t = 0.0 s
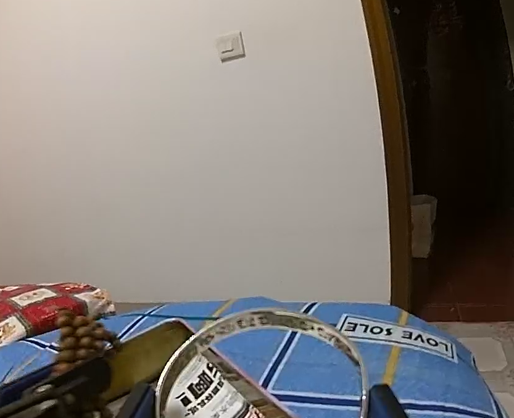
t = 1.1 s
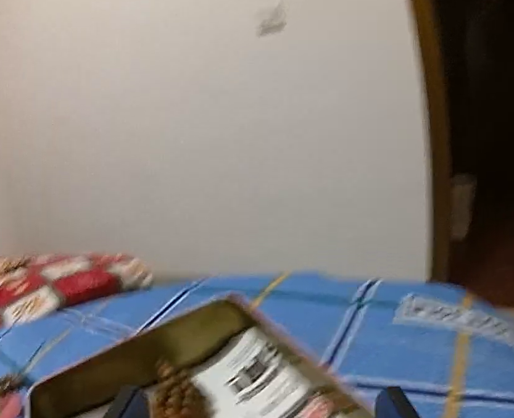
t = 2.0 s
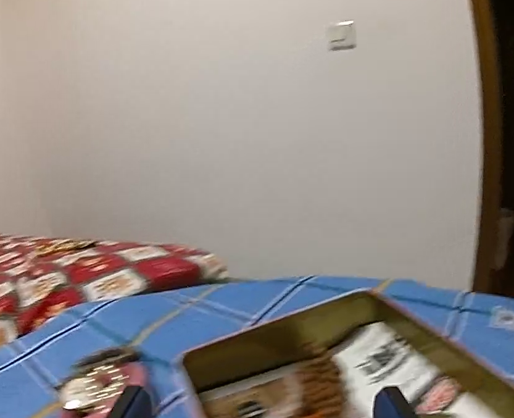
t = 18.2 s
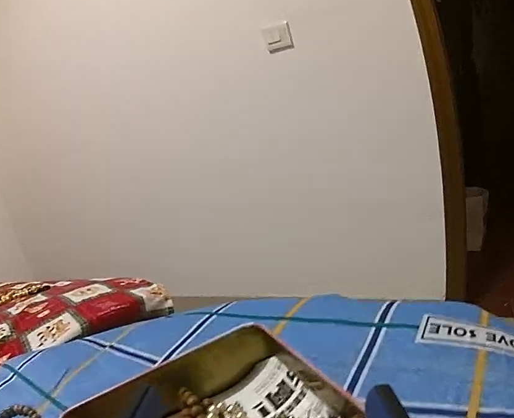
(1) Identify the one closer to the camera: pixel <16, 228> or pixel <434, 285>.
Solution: Pixel <434, 285>
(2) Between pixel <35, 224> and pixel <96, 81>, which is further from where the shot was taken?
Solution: Pixel <35, 224>
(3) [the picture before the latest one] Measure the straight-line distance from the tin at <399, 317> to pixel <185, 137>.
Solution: 1.42 m
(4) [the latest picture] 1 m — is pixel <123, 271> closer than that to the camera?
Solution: No
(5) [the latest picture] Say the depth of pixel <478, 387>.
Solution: 0.17 m
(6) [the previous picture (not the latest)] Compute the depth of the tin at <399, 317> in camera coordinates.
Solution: 0.23 m
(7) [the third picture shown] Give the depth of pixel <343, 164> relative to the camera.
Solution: 1.27 m
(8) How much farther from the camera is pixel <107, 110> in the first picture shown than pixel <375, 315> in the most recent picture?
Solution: 1.09 m
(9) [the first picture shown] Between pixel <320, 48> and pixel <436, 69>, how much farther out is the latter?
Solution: 1.19 m
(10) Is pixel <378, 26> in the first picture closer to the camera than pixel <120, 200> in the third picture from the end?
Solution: Yes
